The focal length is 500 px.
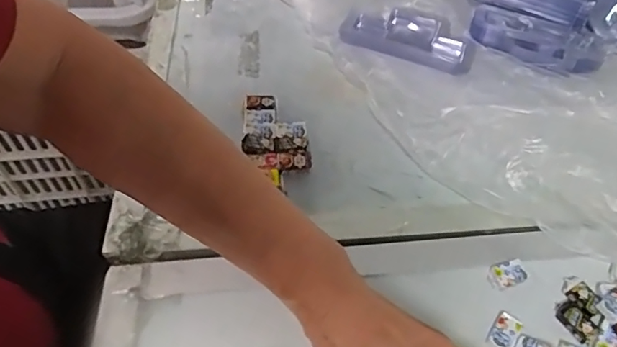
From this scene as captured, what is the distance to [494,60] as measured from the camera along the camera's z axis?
49.2 centimetres

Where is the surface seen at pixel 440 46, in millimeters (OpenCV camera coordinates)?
(141, -135, 513)

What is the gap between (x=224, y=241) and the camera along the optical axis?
29.8 cm

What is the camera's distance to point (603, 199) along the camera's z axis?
14.27 inches

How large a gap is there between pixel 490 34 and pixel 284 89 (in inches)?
8.76

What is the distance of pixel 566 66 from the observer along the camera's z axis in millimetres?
473

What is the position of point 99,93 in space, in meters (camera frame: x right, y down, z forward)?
(-0.114, -0.045, 0.286)

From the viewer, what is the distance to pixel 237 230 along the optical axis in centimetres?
29.2

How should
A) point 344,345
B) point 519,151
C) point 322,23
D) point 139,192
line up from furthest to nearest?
point 322,23
point 519,151
point 139,192
point 344,345

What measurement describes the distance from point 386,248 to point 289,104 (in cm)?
17.7

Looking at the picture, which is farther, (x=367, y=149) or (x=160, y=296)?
(x=367, y=149)

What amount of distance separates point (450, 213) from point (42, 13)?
1.027 feet

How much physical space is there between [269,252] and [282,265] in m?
0.010

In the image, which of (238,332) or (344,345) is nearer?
(344,345)

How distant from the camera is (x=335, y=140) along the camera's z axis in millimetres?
456

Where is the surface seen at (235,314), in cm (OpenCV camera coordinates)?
(-4.8, 9.5, 35.5)

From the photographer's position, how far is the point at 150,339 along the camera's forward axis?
349 millimetres

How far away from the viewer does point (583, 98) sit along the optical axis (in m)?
0.446

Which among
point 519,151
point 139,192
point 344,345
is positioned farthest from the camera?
point 519,151

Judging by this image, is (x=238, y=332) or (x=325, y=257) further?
(x=238, y=332)

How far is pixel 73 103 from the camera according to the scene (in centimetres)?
28.3

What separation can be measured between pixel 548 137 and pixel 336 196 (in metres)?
0.178

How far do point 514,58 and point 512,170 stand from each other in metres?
0.153
